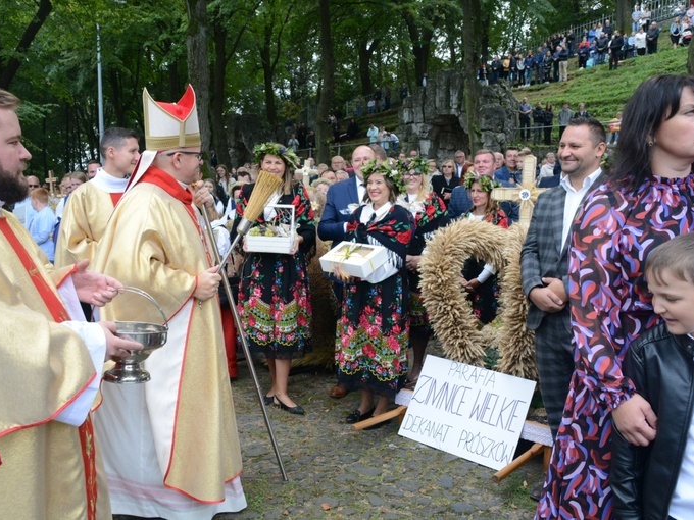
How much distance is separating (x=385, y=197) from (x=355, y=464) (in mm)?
2055

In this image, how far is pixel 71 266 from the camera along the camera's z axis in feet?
9.40

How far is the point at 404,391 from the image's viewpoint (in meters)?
5.38

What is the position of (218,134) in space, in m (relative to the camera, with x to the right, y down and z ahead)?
(-4.61, -4.54, 24.06)

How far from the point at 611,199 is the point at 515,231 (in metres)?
2.18

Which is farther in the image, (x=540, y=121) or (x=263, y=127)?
(x=263, y=127)

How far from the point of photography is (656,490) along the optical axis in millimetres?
2246

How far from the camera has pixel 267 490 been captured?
4.32m

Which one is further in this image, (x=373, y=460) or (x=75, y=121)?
(x=75, y=121)

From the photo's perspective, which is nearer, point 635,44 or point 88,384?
point 88,384

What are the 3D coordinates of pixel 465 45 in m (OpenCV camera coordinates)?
(2.87, -5.20, 16.30)

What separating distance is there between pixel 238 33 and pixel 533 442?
83.4 ft

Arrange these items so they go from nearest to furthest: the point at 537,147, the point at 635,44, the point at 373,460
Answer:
the point at 373,460 → the point at 537,147 → the point at 635,44

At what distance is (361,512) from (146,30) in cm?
2273

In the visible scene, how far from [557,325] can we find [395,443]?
1873 millimetres

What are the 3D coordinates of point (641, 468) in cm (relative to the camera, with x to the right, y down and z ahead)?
(105, 74, 241)

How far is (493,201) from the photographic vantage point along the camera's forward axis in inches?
243

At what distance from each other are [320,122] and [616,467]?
1735cm

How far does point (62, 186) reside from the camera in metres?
9.50

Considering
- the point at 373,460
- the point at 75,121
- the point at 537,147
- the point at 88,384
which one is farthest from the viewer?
the point at 75,121

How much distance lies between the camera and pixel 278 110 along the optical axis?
39.0m

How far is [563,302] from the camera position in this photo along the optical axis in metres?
3.65

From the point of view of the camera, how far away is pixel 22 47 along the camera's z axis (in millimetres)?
16111
